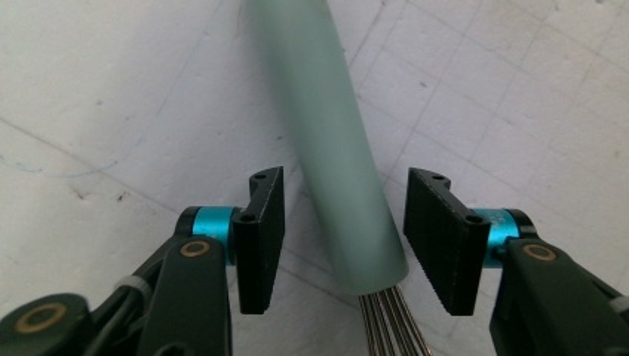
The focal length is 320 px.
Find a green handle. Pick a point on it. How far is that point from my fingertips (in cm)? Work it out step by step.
Where the fingertips would meet: pixel (342, 199), depth ≈ 11.4 cm
Green handle: pixel (334, 162), depth ≈ 9.6 cm
Ahead = object depth - fingertip depth = 9.6 - 11.4 = -1.8 cm
Right of the fingertips ≈ -0.4 cm
Down from the fingertips ≈ -1.2 cm
Total distance = √(ahead² + right² + down²) = √((-1.8)² + (-0.4)² + (-1.2)²) = 2.2 cm
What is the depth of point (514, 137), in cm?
11.8
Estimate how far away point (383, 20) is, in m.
0.115
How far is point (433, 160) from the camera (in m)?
0.116
